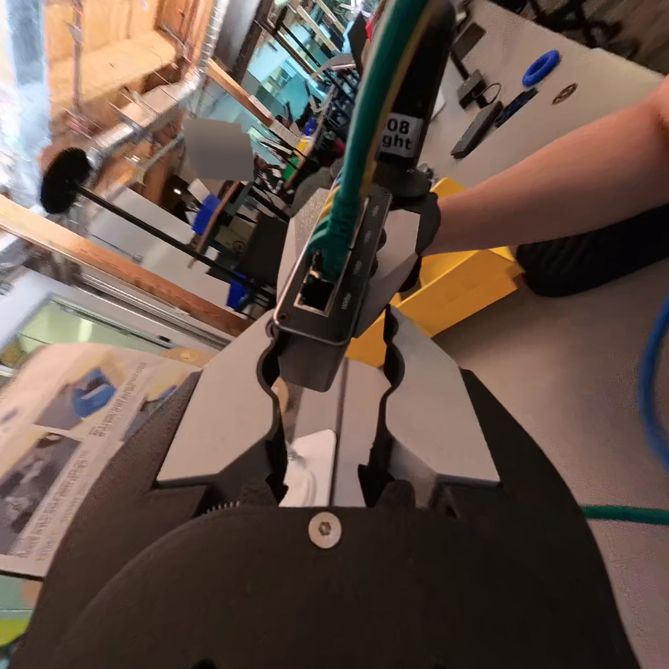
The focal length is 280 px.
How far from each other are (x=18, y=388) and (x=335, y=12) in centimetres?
641.7

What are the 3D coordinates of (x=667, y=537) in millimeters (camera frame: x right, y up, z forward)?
(232, -141, 195)

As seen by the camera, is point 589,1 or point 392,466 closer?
point 392,466

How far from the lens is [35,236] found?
234.8cm

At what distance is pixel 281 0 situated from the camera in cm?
441.7

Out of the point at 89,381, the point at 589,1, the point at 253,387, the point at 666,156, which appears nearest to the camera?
the point at 253,387

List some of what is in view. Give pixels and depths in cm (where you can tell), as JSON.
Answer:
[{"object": "green cord", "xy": [336, 232]}, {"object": "yellow bin", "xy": [452, 286], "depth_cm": 36.9}, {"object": "printed poster", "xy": [72, 434], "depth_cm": 38.4}, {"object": "switch", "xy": [312, 347], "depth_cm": 10.0}, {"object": "grey table", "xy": [542, 398], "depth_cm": 29.5}]

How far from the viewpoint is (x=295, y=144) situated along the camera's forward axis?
3306 mm

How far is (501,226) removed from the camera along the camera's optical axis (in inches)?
10.99

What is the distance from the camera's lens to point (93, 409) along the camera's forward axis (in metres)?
0.406

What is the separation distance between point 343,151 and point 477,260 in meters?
5.306

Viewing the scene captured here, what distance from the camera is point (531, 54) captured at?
67.0 centimetres

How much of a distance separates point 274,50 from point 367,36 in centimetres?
587.7

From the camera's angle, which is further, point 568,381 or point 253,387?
point 568,381

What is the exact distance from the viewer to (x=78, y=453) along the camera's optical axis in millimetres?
372

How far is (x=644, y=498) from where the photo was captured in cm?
21.1

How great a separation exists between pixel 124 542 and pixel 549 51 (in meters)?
0.973

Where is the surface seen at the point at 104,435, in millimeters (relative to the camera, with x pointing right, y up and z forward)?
(-320, -141, 390)
